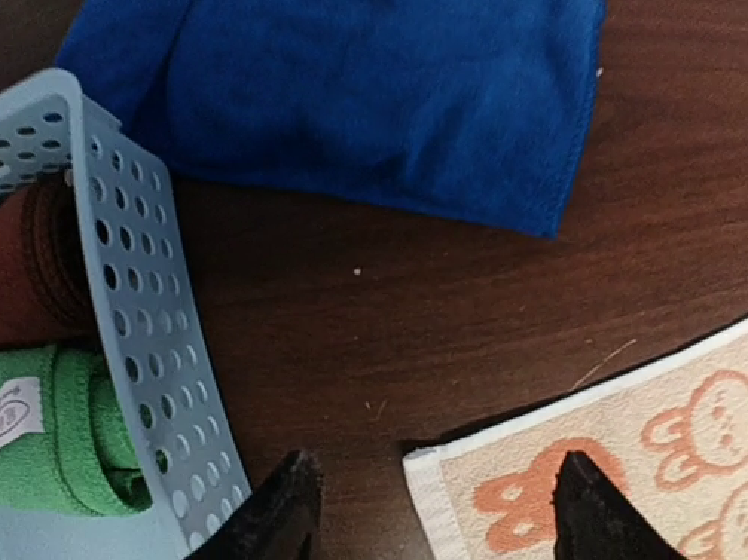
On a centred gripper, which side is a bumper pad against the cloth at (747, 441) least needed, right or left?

Left.

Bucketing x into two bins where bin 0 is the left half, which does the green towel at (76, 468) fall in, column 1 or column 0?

Column 0.

